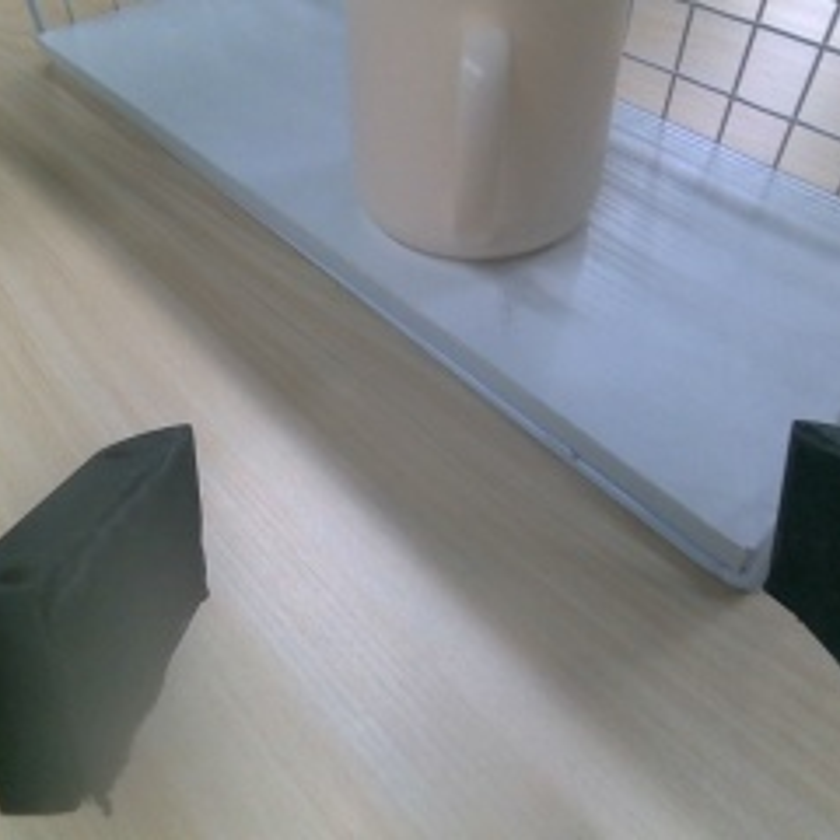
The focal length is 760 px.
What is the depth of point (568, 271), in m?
0.243
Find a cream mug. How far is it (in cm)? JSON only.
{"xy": [481, 75], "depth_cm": 17.4}
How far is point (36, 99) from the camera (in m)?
0.353
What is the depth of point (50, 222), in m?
0.289
